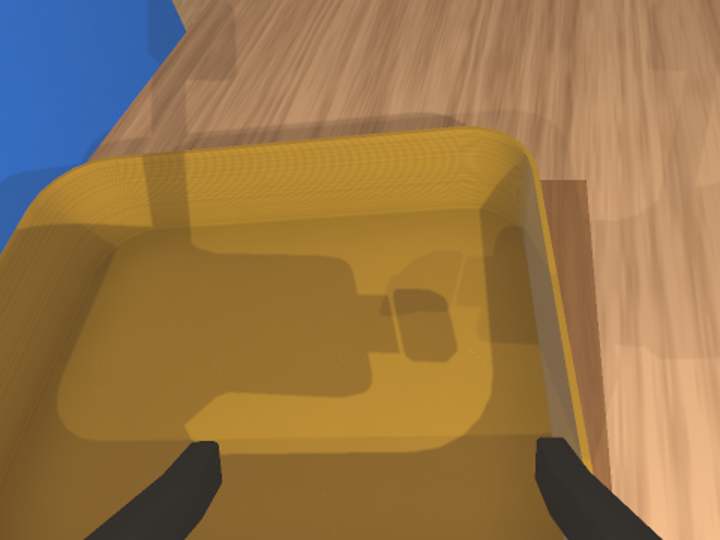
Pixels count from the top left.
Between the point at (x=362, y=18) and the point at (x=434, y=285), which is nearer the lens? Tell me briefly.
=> The point at (x=434, y=285) is closest.
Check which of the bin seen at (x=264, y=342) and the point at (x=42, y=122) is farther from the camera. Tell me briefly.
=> The more distant is the point at (x=42, y=122).
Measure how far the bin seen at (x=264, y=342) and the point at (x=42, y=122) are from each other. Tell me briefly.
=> Somewhere around 60.7 cm.
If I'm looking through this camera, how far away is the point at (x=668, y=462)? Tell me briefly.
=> Roughly 25.6 cm from the viewpoint.
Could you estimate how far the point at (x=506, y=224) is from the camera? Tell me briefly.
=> 35.8 cm.
